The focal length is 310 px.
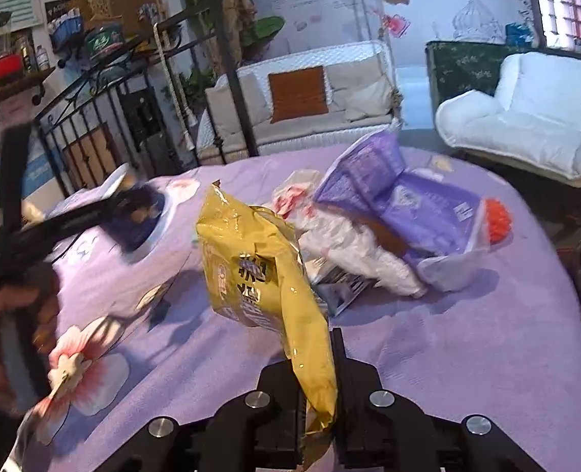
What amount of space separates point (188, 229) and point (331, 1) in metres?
2.514

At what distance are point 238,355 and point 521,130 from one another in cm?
129.2

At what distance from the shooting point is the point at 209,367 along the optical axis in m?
0.222

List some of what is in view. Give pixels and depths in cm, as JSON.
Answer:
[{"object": "yellow snack bag", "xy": [260, 284], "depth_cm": 12.1}, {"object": "purple bag", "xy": [403, 198], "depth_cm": 23.0}]

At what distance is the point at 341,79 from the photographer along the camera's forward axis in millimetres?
1717

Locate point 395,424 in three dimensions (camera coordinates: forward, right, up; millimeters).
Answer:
(59, 23, -42)

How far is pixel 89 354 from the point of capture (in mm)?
268

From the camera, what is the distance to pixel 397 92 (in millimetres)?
1273

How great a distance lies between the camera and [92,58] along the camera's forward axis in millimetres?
1411

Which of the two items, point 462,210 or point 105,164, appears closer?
point 462,210

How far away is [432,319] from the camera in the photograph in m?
0.205

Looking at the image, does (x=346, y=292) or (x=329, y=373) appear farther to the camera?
(x=346, y=292)

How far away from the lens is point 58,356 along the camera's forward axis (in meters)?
0.270

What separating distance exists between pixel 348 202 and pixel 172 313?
0.206 metres

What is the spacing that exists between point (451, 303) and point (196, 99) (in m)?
2.618

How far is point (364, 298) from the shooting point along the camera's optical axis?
9.72 inches

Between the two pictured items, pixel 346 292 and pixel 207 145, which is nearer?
pixel 346 292

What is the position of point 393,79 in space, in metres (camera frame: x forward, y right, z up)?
(1.390, 0.502, 0.808)
